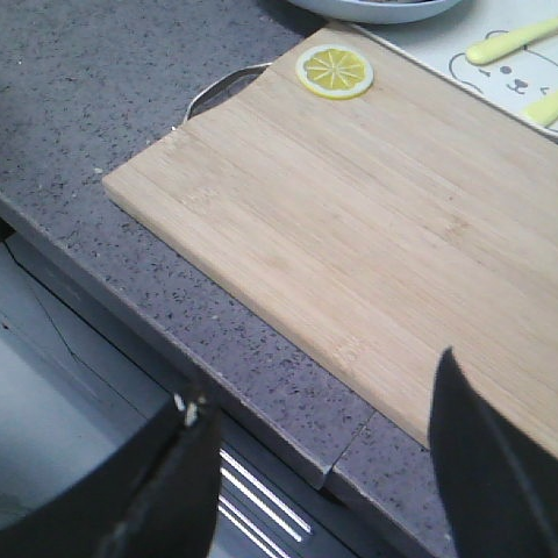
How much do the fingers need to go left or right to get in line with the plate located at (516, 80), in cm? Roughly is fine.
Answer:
right: 16
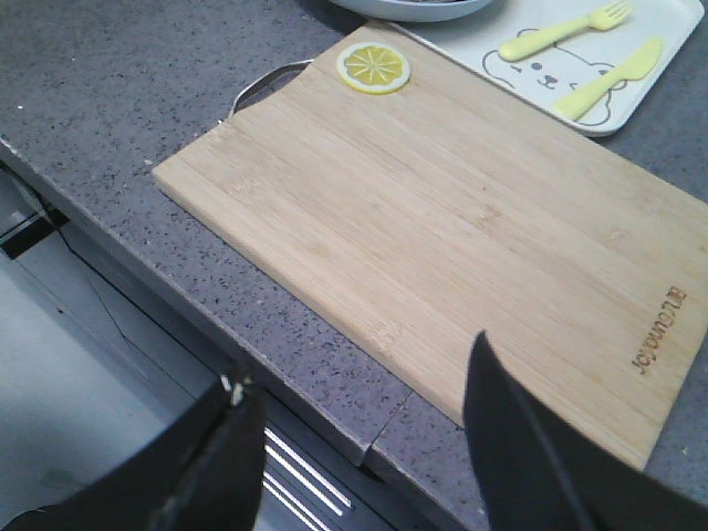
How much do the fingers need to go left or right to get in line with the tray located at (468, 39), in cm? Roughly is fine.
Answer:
right: 10
